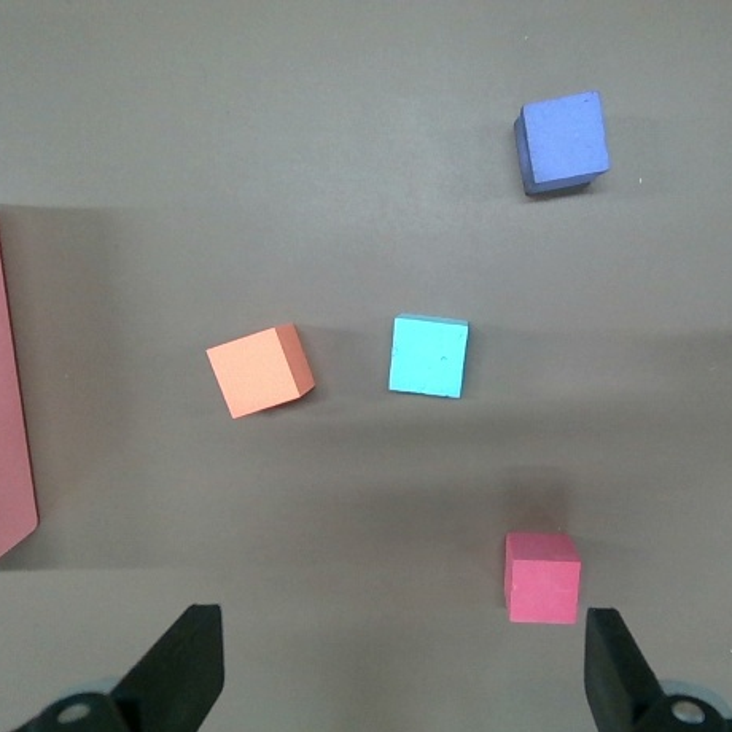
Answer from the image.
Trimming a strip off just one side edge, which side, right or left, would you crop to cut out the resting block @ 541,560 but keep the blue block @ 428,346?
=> right
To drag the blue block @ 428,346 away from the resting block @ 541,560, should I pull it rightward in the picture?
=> no
